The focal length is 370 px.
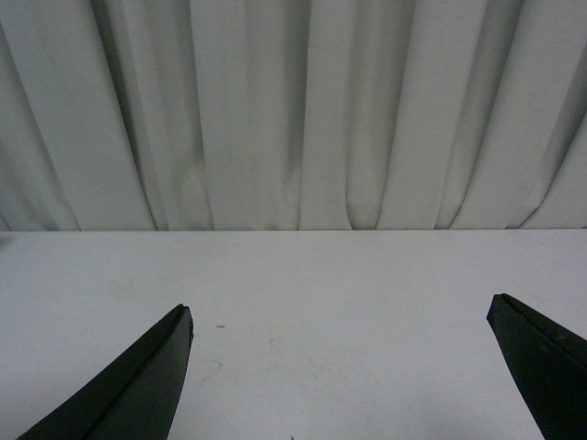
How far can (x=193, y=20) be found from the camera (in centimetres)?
42.3

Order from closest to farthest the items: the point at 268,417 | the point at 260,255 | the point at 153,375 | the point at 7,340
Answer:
the point at 153,375, the point at 268,417, the point at 7,340, the point at 260,255

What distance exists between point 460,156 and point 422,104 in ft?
0.369

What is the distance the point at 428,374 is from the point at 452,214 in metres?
0.302

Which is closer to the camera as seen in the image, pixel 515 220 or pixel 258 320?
pixel 258 320

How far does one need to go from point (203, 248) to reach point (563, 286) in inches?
20.09

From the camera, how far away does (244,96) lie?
473mm

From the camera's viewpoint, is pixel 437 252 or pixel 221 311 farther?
pixel 437 252

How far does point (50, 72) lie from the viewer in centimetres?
46.1

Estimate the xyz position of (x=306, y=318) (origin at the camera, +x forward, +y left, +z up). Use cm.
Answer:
(44.4, -1.6, -11.9)

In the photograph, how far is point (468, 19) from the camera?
405 millimetres

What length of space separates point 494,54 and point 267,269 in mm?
403

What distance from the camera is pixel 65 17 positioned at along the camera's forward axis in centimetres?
42.7

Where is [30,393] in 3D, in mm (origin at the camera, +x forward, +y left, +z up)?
(362, 260, -172)

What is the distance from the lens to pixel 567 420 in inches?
2.95

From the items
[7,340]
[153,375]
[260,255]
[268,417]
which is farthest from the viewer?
[260,255]

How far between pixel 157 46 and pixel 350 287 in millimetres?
388

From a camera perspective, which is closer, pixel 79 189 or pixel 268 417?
pixel 268 417

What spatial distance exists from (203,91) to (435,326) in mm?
404

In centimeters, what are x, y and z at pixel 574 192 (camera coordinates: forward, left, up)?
(55.2, -42.4, 4.2)

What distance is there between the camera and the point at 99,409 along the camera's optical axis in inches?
2.52

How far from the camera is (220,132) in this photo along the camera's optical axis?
0.502 m

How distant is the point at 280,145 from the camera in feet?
1.700
